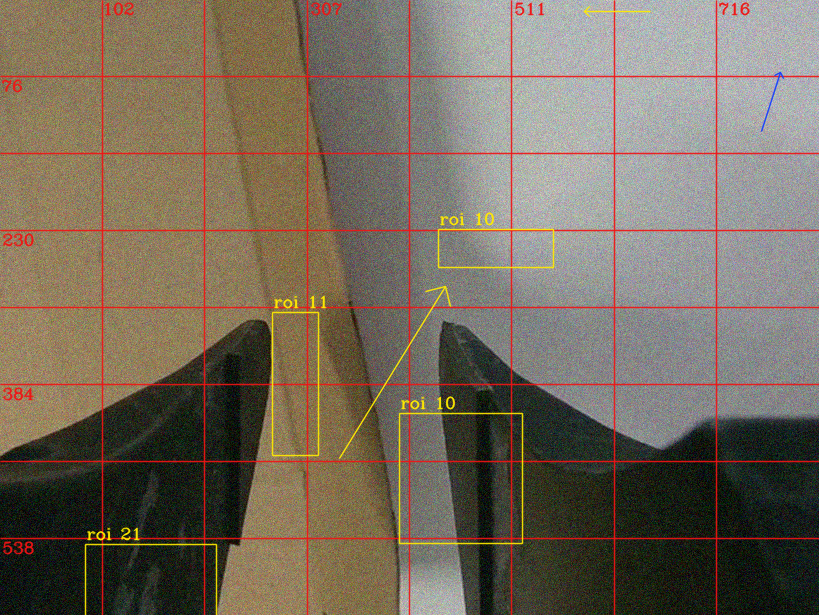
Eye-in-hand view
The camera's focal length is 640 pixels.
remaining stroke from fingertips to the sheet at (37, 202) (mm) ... 75
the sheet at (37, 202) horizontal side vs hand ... left
